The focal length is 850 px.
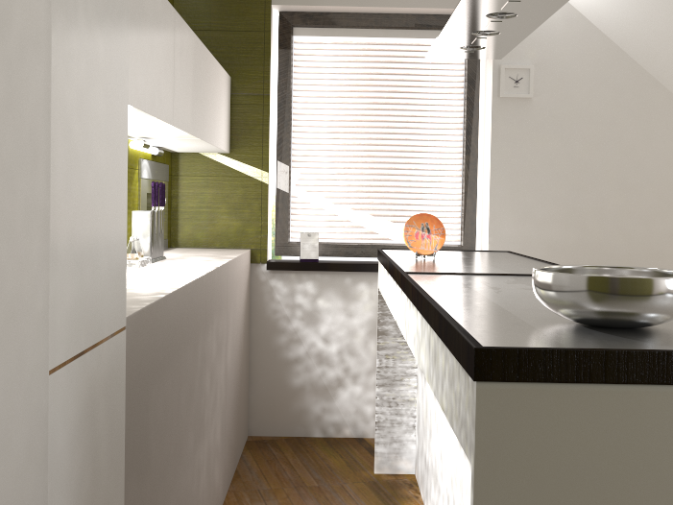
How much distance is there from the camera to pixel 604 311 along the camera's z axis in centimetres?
153

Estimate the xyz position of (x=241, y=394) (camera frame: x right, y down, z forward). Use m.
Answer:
(-0.50, 0.75, 4.54)

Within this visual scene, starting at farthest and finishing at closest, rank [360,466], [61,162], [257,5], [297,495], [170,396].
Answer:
[257,5]
[360,466]
[297,495]
[170,396]
[61,162]

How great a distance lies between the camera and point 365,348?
4.94m

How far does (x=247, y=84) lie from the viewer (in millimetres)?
4841

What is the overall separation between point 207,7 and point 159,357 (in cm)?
299

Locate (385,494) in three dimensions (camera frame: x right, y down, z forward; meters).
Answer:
(0.23, 1.13, 4.00)

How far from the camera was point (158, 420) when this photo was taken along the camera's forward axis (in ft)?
7.75

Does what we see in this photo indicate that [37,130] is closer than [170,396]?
Yes

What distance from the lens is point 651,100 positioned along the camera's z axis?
4.74 meters

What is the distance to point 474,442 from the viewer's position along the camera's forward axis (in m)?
1.35

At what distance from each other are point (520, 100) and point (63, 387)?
3740 millimetres

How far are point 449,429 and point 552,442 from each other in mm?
1779

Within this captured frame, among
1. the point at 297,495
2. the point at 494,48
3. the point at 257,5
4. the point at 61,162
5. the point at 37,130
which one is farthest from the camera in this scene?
the point at 257,5

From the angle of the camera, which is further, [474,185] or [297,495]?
[474,185]

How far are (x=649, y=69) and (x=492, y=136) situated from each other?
3.12ft

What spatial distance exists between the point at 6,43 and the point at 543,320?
111 centimetres

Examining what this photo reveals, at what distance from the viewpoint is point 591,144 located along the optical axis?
4.76 meters

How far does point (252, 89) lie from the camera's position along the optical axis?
4.84 m

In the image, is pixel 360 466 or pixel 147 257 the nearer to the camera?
pixel 147 257

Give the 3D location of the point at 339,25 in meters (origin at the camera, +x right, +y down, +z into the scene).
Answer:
(0.02, -1.34, 4.98)

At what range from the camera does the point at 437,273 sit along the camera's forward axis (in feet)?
9.16

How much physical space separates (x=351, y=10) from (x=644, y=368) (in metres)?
3.93
